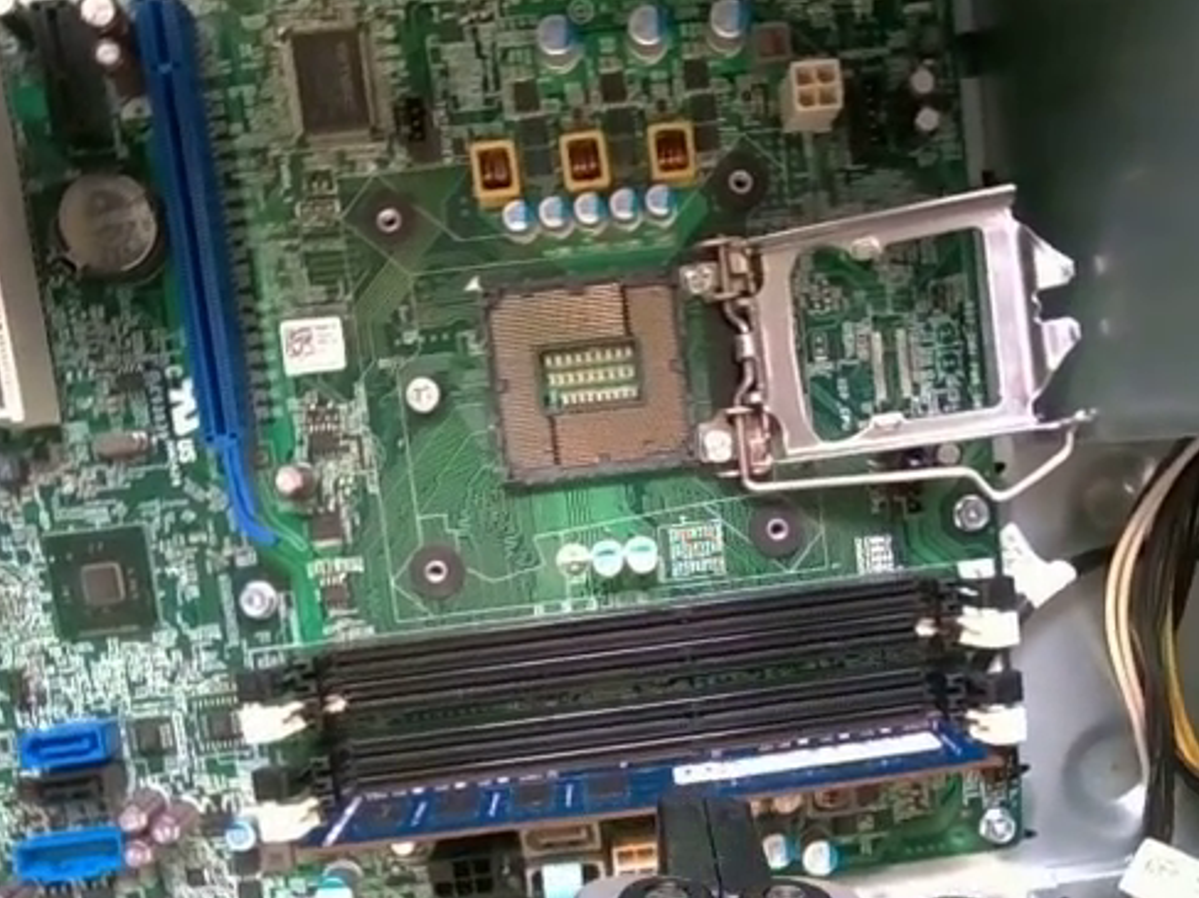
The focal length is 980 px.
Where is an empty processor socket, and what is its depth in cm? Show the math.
Location: (584, 375)
Edge pixels: (578, 287), (600, 472)
Size in pixels = sqrt((600 - 578)^2 + (472 - 287)^2) = 186 px
Physical size: about 3.9 cm
Depth = focal length * physical size / size in pixels = 980 * 3.9 / 186 = 20.5 cm
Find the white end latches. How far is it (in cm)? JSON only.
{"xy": [990, 623], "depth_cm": 19.9}
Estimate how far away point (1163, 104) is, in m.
0.15
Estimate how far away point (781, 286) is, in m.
0.20
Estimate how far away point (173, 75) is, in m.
0.19
